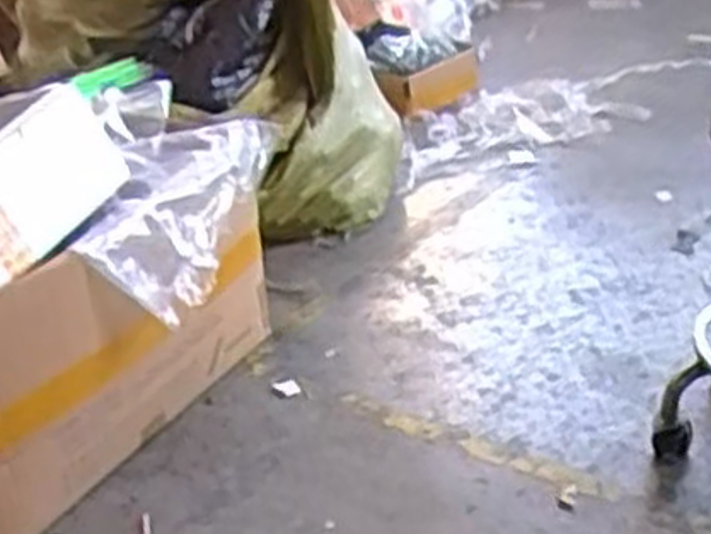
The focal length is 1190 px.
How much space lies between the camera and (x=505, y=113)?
102.00 inches

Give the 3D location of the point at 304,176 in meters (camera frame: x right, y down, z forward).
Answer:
(-0.089, -0.158, 2.100)

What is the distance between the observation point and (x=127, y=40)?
1.985 m

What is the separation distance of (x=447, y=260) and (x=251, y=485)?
2.136 feet

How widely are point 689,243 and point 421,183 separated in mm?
541

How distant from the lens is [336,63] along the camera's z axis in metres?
2.038

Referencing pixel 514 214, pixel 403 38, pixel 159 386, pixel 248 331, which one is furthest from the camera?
pixel 403 38

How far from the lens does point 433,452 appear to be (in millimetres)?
1641

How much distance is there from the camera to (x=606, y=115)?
2.620 metres

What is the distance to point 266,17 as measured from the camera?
198.9 centimetres

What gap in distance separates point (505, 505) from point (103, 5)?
1.132 meters

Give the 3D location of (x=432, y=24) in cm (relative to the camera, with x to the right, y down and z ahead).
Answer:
(17.4, -54.7, 268.4)

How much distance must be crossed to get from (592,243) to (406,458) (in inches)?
26.53

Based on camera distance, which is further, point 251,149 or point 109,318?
point 251,149

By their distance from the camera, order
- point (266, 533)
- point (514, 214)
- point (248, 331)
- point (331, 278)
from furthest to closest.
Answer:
point (514, 214) > point (331, 278) > point (248, 331) > point (266, 533)

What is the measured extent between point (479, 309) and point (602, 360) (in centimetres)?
24.6

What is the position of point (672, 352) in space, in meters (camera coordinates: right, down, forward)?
(0.490, 0.132, 1.810)

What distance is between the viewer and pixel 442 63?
103.90 inches

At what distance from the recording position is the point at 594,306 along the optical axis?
76.30 inches

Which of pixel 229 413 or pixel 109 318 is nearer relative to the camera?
pixel 109 318

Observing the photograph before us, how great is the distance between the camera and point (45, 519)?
4.937ft

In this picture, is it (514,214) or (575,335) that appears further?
(514,214)

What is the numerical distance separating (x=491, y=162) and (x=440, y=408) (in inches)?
32.77
